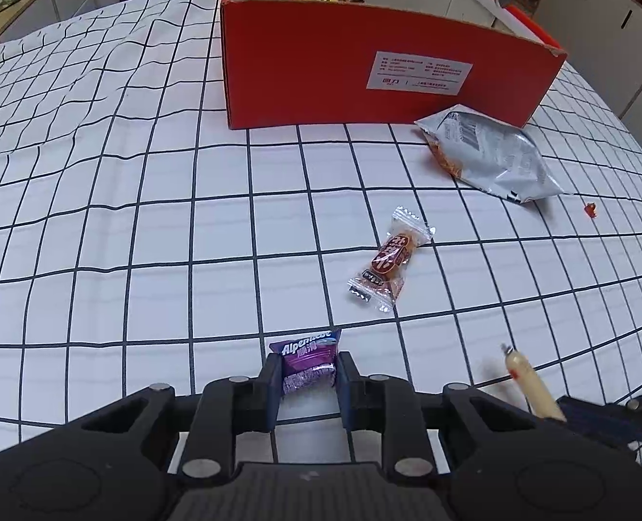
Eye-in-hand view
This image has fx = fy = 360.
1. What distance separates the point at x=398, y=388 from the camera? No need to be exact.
94mm
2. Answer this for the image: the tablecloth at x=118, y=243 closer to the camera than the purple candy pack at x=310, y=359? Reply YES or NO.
NO
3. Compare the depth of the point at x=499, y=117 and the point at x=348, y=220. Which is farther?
the point at x=499, y=117
